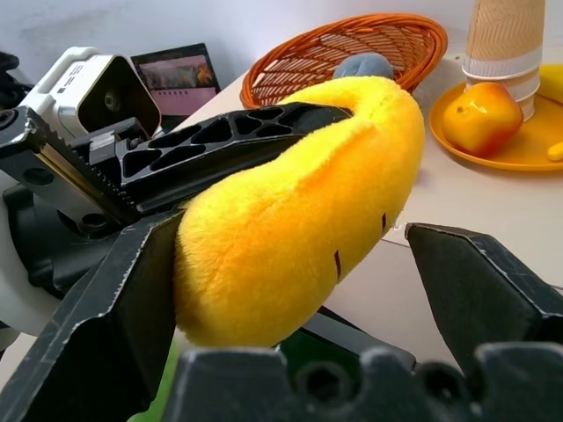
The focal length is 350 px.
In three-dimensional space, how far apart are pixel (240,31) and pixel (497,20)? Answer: It comes to 21.8 inches.
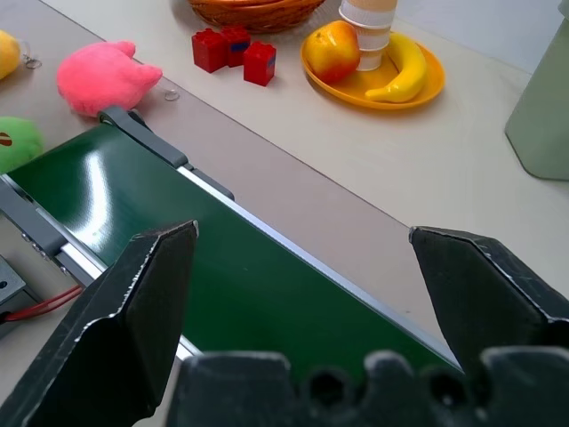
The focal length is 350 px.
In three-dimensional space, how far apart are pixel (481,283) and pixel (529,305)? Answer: It comes to 0.4 inches.
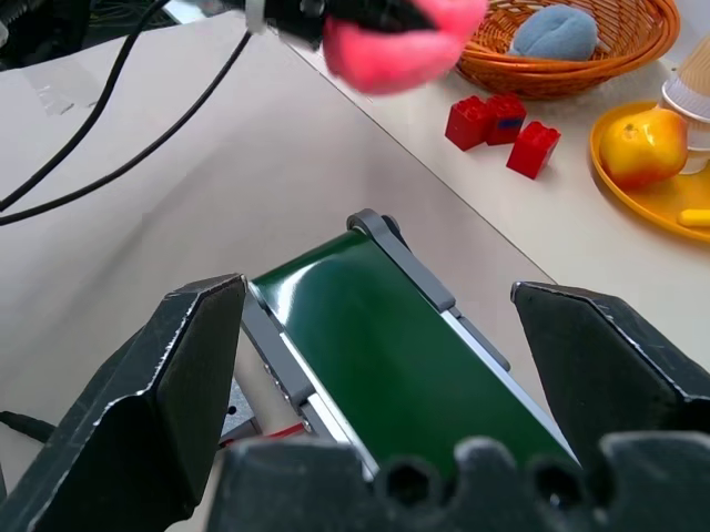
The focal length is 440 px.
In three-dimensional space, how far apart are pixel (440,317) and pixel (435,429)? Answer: It comes to 2.5 inches.
